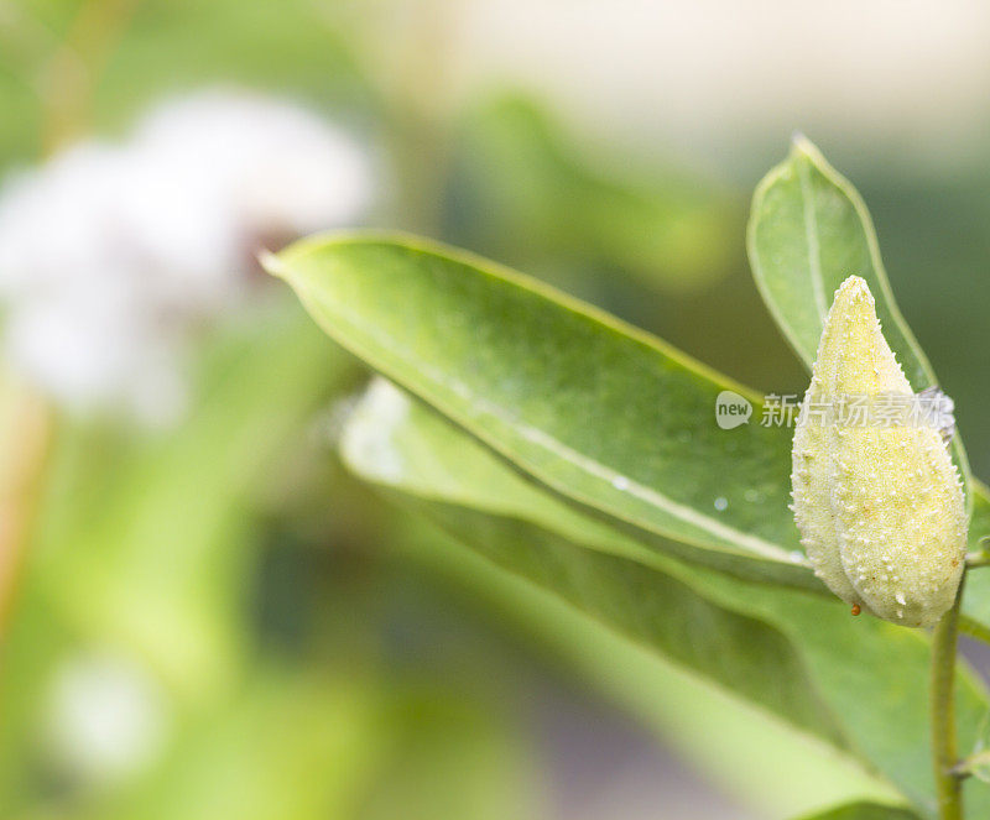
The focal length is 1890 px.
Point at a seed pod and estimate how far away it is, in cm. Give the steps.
Pixel: (875, 479)
Edge pixels: (835, 293), (907, 625)
Apparent span = √((907 - 835)² + (625 - 293)²) = 340 px
Actual span ≈ 6.4 cm
Depth = focal length × actual span / apparent span = 1890 × 6.4 / 340 = 35.6 cm
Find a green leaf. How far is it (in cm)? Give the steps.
Pixel: (562, 395)
Edge pixels: (302, 243), (818, 584)
Apparent span = √((818 - 302)² + (584 - 243)²) = 618 px
Actual span ≈ 14.6 cm
Depth = focal length × actual span / apparent span = 1890 × 14.6 / 618 = 44.7 cm
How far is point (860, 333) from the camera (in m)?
0.352
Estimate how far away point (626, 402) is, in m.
0.451
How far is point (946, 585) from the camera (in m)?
0.360
